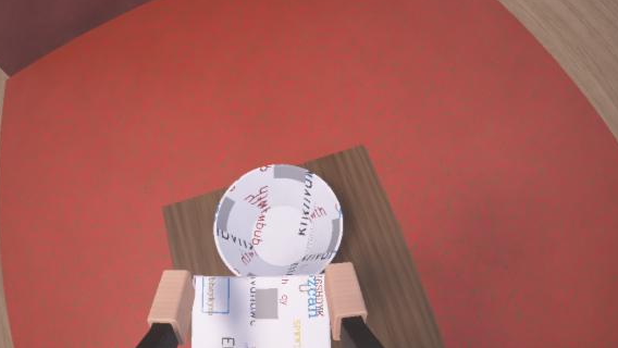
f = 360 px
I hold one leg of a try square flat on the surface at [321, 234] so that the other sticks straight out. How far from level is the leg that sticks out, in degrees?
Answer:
30
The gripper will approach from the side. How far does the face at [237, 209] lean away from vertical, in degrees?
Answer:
30
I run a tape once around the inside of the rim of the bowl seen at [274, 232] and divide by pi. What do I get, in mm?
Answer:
97
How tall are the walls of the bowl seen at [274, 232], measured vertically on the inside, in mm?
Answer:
38
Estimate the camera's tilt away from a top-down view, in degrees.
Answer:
24
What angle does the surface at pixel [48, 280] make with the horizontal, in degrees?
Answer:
0
